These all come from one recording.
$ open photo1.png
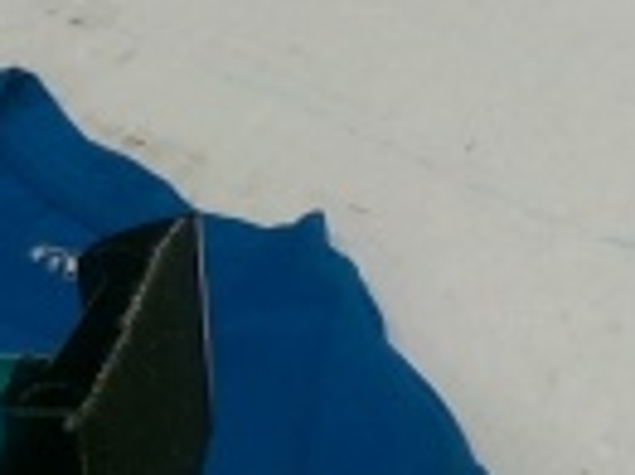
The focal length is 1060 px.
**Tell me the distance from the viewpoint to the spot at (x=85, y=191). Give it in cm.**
~30.4 cm

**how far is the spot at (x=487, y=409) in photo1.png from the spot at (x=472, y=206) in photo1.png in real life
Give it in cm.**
~6.8 cm

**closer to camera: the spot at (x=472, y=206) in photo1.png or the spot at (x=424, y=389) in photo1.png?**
the spot at (x=424, y=389) in photo1.png

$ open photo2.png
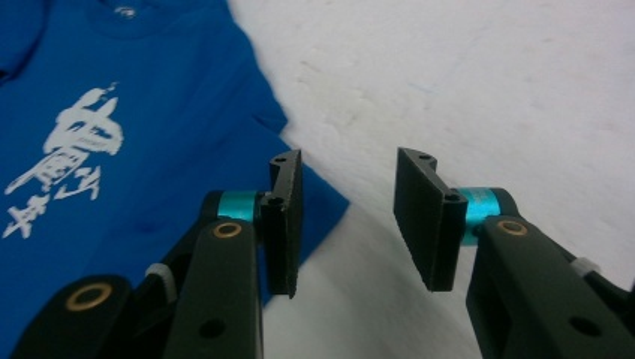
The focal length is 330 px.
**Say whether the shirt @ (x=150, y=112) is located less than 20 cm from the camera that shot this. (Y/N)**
Y

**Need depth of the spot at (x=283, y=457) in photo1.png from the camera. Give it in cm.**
~22.7 cm

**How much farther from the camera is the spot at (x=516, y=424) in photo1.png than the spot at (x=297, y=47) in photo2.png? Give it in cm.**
6.9 cm

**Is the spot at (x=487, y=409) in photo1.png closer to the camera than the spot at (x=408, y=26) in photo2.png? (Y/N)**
N

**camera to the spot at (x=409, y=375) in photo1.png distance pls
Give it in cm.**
~23.9 cm

